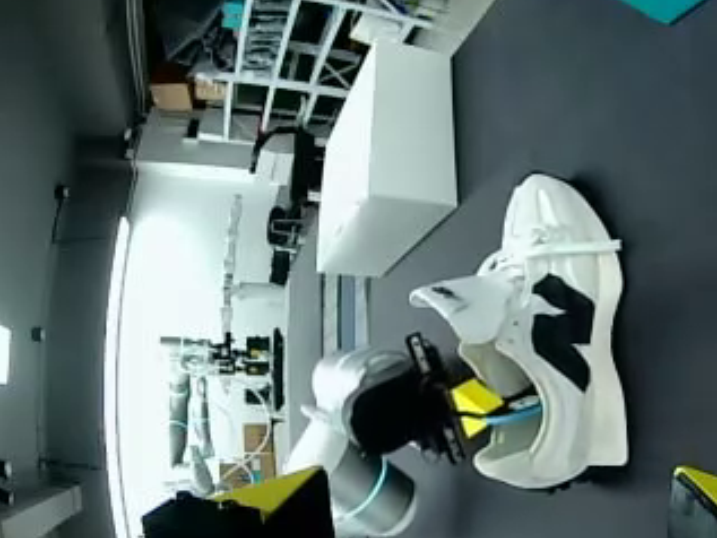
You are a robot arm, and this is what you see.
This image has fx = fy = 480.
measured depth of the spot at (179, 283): 187.0 in
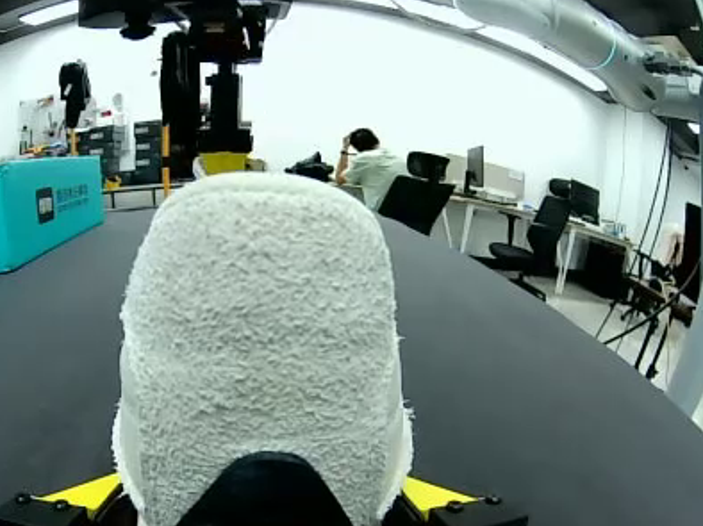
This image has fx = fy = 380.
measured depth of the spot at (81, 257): 16.9 in
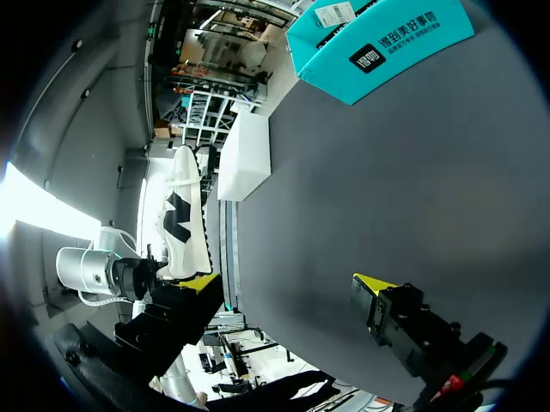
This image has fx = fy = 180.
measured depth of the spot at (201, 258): 12.4 in
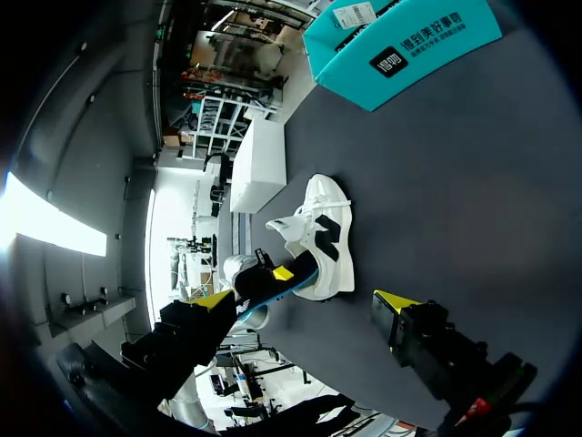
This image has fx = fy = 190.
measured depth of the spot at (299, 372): 76.4 in
